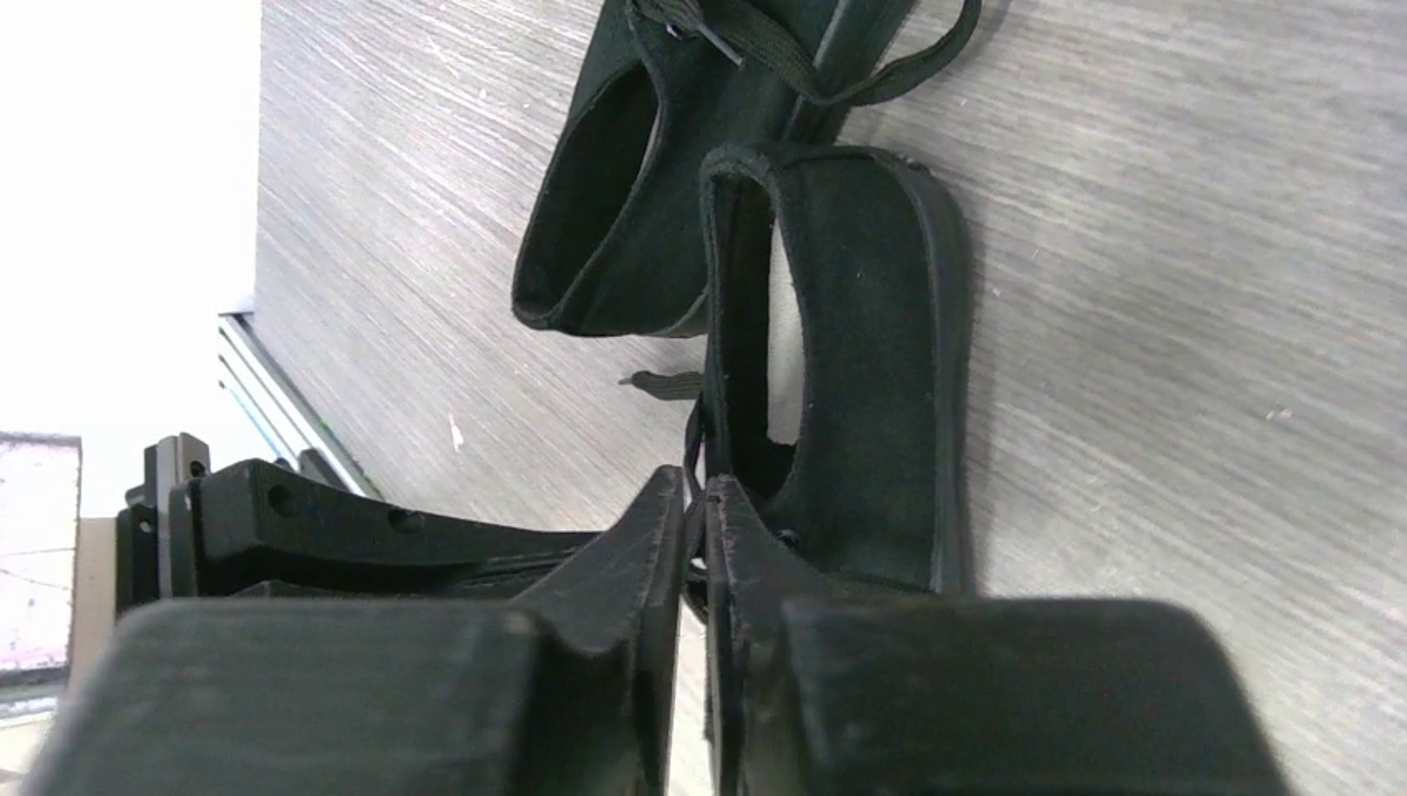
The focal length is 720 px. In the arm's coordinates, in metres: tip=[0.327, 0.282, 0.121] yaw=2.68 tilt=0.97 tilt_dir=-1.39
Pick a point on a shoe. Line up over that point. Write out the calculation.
Shoe: pixel (851, 485)
Going straight down, the gripper lands at: (823, 443)
Offset right in the image ≈ 0.003 m
Offset up in the image ≈ -0.013 m
Image right, in the arm's axes = (cos(yaw), sin(yaw)) = (cos(2.68), sin(2.68)) = (-0.895, 0.445)
Image up, in the arm's axes = (-sin(yaw), cos(yaw)) = (-0.445, -0.895)
Move = offset right × image right + offset up × image up = 0.003 × (-0.895, 0.445) + (-0.013) × (-0.445, -0.895) = (0.003, 0.013) m
Goal = tip + move = (0.327, 0.282) + (0.003, 0.013) = (0.330, 0.295) m
Length of the move = √(0.003² + 0.013²) = 0.013 m
Lined up before the move (within 0.02 m)? 0.013 < 0.02, so yes
